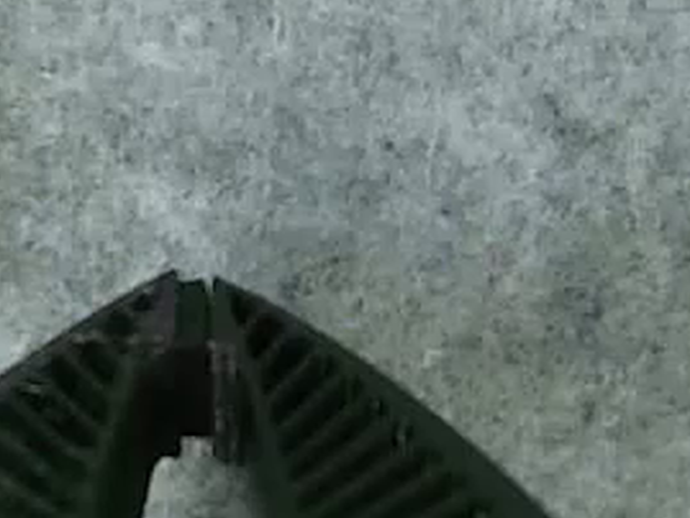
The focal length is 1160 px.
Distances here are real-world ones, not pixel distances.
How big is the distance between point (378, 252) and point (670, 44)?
43 mm

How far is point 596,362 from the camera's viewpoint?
5.57 inches

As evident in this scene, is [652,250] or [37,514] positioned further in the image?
[652,250]

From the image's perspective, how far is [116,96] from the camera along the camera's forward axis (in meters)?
0.135

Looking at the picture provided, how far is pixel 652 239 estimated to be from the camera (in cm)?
14.2

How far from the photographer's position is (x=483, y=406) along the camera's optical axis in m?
0.140

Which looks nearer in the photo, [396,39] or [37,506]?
[37,506]

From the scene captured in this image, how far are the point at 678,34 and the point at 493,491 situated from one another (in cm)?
6.9

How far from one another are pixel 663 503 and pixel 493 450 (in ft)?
0.069

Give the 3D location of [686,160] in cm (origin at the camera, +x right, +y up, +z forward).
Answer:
(4.1, 1.2, 14.2)

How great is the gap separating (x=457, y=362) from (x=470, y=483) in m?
0.042

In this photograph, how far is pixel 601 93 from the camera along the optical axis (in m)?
0.140

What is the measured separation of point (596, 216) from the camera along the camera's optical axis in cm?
14.1

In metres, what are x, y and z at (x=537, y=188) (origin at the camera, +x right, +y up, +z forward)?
(0.023, 0.008, 0.140)

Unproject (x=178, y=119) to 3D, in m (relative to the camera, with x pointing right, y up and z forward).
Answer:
(-0.020, 0.016, 0.135)

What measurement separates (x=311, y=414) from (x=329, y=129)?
4.2cm

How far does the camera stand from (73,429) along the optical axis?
0.338ft

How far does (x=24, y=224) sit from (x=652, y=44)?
0.255 ft

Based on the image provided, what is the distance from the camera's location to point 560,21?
139 mm

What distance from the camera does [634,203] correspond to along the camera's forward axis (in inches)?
5.56

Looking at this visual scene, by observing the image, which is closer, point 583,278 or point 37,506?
point 37,506
